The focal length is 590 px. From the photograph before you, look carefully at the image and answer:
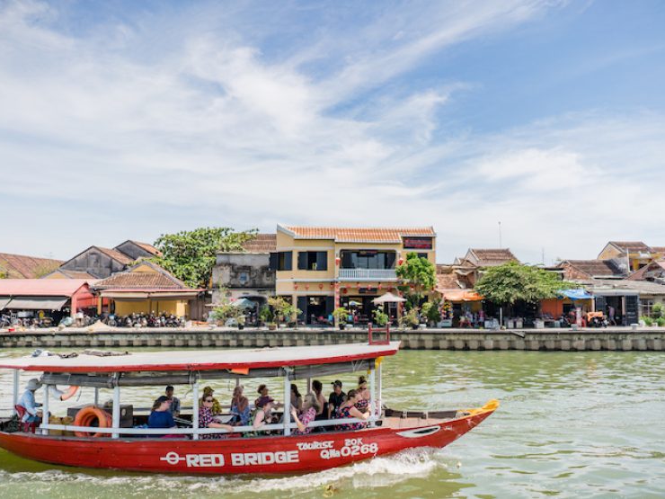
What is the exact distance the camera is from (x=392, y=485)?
9.27m

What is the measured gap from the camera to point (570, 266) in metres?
40.5

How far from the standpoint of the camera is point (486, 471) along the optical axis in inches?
388

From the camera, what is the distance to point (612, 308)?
110ft

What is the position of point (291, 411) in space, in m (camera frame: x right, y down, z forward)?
(-0.67, 2.68, 9.82)

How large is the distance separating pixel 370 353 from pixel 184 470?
3.51m

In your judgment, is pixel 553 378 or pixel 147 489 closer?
pixel 147 489

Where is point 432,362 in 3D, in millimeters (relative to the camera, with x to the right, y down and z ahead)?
(4153, 4692, 24374)

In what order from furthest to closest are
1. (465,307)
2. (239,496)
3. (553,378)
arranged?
(465,307) → (553,378) → (239,496)

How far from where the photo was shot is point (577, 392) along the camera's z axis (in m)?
16.6

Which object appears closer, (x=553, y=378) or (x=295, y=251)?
(x=553, y=378)

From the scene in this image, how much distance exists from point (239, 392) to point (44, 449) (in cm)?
336

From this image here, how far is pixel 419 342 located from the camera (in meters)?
29.3

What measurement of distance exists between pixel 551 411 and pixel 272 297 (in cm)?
2476

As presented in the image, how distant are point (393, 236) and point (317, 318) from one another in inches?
261

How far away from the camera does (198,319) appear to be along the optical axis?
133 ft

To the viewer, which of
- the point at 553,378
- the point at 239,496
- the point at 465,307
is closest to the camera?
the point at 239,496

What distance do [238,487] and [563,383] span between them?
1260 cm

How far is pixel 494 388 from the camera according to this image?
17.6m

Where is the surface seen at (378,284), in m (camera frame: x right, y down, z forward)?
(2.73, 2.07, 34.80)

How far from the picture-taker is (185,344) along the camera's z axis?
1240 inches

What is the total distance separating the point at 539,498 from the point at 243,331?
23946mm

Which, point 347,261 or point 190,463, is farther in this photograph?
point 347,261
